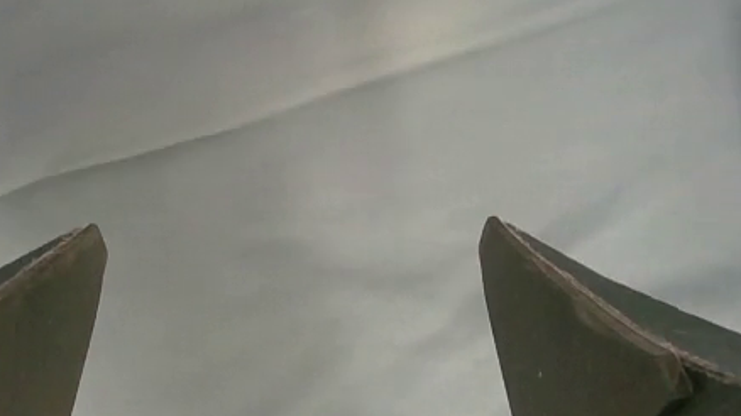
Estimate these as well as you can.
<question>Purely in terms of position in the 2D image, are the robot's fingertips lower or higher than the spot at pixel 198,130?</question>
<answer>Lower.</answer>
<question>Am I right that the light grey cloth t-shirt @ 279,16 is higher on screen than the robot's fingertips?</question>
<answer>Yes.</answer>
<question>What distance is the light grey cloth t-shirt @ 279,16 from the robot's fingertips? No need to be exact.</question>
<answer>About 6 in.</answer>
